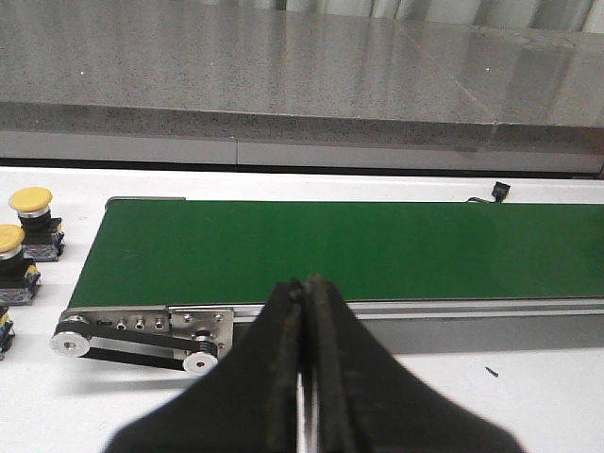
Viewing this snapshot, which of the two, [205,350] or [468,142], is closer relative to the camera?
[205,350]

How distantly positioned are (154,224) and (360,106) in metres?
0.358

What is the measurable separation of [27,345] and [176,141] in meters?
0.323

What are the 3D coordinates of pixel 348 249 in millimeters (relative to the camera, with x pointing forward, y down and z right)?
(447, 43, 44)

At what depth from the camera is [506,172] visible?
74.1cm

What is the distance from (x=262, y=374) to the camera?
0.073 m

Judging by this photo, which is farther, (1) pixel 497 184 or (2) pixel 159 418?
(1) pixel 497 184

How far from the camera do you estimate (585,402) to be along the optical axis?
41.0 cm

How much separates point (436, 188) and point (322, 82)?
246 millimetres

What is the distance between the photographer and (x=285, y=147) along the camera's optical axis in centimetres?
66.8

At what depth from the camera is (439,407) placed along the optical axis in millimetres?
65

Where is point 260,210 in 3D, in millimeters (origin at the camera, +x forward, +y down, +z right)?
(488, 6, -44)

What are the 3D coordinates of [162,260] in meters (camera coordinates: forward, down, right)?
(0.413, 0.048, -0.125)

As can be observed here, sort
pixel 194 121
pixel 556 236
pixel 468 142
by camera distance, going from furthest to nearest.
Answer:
pixel 468 142
pixel 194 121
pixel 556 236

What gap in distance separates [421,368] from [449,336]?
53mm

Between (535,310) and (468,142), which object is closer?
(535,310)

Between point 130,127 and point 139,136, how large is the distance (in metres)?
0.017

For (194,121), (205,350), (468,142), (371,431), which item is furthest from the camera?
(468,142)

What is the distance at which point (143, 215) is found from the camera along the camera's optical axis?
46.2 cm

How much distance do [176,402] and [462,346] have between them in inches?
17.14

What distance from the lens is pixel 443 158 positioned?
70.8 centimetres

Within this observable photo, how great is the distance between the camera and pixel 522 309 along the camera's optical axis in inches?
16.37

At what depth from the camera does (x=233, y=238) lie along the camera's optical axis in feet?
1.466
